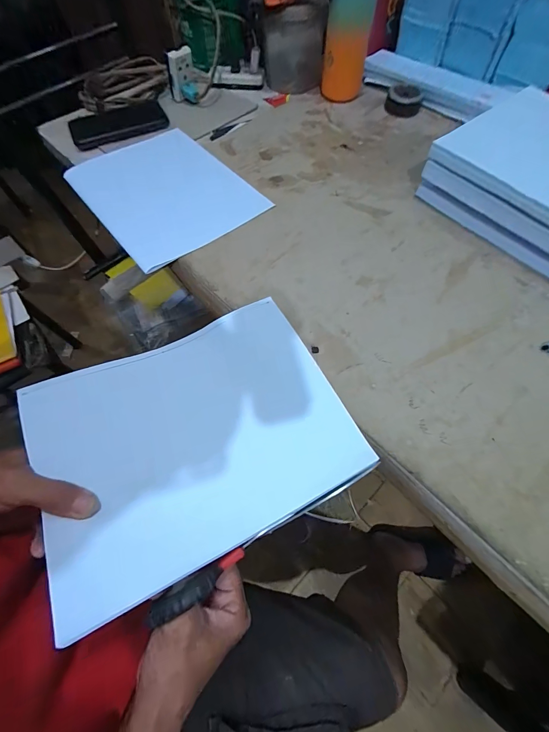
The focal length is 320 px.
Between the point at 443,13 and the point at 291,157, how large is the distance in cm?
33.6

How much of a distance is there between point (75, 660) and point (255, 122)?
29.18 inches

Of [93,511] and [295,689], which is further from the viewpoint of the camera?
[295,689]

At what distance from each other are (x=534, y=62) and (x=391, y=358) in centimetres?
56.4

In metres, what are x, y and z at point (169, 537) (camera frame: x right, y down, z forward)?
(-0.088, 0.143, 0.264)

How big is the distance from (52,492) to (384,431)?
0.299m

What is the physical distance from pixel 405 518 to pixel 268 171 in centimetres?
92.7

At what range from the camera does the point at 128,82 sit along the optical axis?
24.01 inches

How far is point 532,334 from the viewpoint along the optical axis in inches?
14.20

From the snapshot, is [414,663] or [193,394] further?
[414,663]

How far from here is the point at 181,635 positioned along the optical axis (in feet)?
0.797

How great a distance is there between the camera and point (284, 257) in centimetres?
42.2

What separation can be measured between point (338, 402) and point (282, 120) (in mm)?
519

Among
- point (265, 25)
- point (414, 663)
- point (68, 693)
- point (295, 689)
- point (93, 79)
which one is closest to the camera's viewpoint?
point (68, 693)

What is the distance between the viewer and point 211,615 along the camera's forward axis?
269mm

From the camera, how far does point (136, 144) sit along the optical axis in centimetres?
52.7

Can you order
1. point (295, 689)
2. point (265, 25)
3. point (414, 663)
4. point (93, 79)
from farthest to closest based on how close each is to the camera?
point (414, 663) > point (93, 79) > point (265, 25) > point (295, 689)

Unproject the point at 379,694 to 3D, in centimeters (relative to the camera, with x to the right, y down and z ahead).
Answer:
(13.2, 41.3, 39.9)

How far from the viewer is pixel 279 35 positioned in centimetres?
54.0

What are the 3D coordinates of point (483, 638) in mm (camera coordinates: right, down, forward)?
(524, 685, 796)

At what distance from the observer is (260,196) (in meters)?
0.468

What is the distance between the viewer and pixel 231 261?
0.420 m

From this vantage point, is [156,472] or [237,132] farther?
[237,132]
